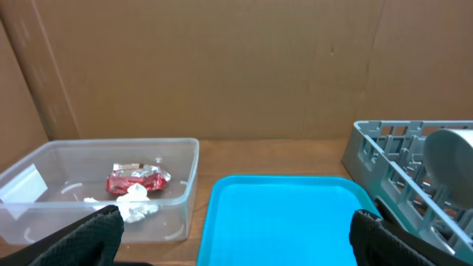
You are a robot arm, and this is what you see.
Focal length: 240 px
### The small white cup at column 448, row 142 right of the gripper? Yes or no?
yes

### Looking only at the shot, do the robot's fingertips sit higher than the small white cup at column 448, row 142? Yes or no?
no

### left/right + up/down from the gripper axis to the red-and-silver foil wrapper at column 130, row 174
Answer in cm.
left: 21.0 cm, then down: 20.6 cm

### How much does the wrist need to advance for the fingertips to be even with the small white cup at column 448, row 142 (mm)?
235 mm

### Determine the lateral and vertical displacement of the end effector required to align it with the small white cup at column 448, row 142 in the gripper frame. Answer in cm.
right: 30.8 cm, then down: 9.2 cm

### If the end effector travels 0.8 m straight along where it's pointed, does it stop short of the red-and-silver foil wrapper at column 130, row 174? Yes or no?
no

